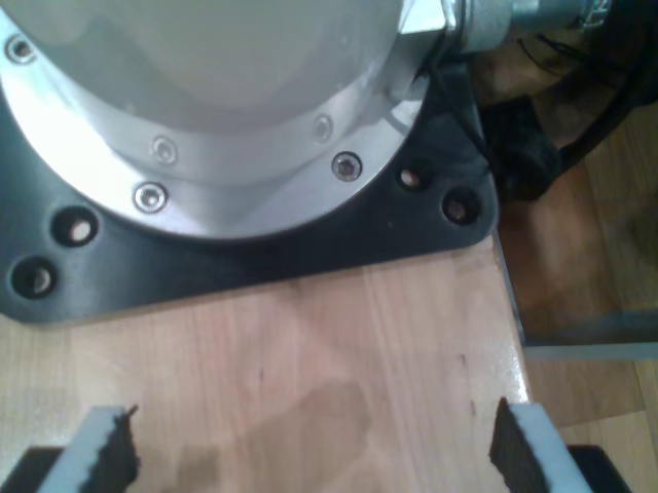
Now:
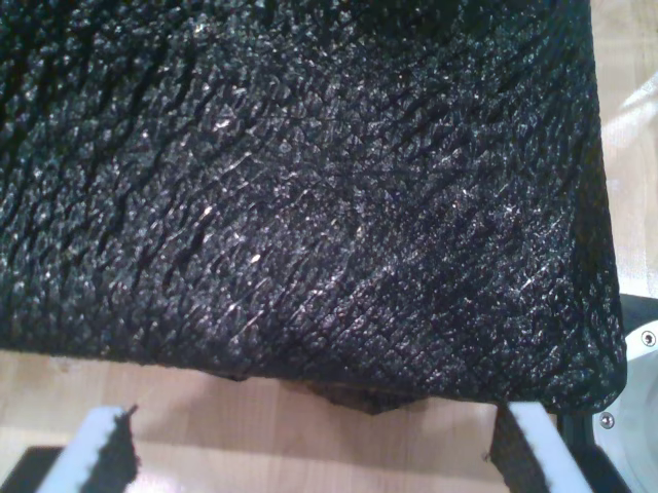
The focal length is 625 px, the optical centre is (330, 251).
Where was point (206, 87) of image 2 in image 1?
out of view
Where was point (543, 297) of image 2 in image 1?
out of view
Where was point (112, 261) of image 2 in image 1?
out of view
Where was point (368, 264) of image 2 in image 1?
out of view
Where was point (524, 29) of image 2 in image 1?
out of view
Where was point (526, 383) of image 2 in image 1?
out of view
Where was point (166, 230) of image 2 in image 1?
out of view
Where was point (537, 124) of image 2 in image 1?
out of view
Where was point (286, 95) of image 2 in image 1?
out of view
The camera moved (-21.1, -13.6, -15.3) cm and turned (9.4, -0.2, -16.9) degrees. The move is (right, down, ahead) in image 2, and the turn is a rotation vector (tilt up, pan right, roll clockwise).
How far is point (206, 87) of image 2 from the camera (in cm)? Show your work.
Match in image 1: out of view, so can't triangulate
Depth by eye ≈ 27.1 cm
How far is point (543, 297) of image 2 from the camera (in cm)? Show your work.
Match in image 1: out of view, so can't triangulate
Depth by eye ≈ 25.8 cm
